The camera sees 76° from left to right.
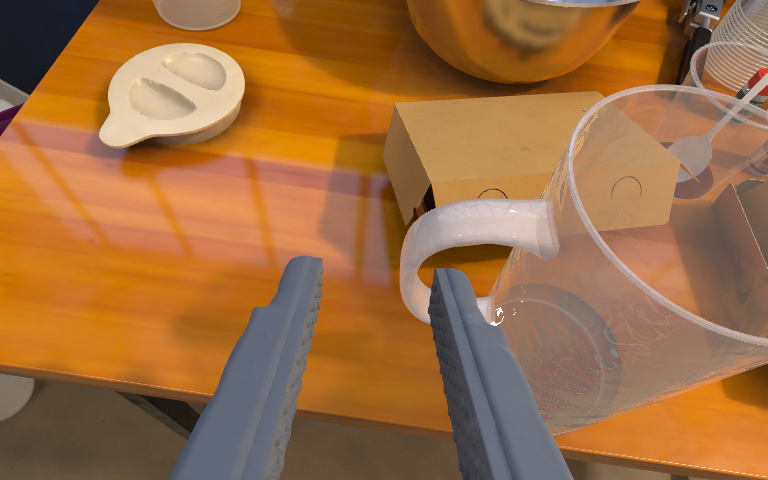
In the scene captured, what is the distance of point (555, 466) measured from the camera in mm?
85

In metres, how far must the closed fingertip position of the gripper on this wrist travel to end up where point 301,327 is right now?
0.051

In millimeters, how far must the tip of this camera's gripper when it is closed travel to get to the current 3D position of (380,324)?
176

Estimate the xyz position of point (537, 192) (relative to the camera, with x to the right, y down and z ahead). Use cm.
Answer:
(9.8, -3.0, 31.4)

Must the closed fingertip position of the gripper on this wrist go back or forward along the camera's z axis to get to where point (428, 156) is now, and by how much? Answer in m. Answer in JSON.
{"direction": "forward", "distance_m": 0.155}

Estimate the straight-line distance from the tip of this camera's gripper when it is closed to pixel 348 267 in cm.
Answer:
19.3

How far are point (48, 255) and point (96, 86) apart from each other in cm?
17.0

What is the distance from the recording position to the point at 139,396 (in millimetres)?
547

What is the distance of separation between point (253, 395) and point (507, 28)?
0.376 metres

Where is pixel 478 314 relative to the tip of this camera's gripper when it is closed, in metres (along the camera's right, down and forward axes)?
(0.029, 0.005, -0.032)

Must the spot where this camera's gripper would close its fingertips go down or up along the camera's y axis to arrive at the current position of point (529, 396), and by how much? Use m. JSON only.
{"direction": "down", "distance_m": 0.018}

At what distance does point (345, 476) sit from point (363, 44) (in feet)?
2.671

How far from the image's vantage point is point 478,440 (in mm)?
93

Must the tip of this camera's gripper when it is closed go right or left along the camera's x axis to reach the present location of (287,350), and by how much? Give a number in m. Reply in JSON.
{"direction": "left", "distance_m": 0.019}

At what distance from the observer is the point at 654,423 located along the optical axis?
319 millimetres

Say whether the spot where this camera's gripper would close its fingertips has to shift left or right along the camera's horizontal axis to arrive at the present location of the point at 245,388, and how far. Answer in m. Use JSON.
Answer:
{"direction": "left", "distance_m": 0.025}

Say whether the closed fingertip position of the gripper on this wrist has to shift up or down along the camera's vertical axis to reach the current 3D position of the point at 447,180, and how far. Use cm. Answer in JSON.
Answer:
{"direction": "up", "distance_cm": 5.2}

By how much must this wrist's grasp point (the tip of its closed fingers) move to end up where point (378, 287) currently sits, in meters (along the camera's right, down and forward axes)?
(-0.001, 0.019, 0.186)

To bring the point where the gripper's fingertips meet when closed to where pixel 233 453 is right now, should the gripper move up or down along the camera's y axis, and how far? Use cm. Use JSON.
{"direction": "down", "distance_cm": 2.0}

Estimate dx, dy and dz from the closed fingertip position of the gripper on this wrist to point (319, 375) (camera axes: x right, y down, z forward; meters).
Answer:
(-0.039, 0.072, 0.149)
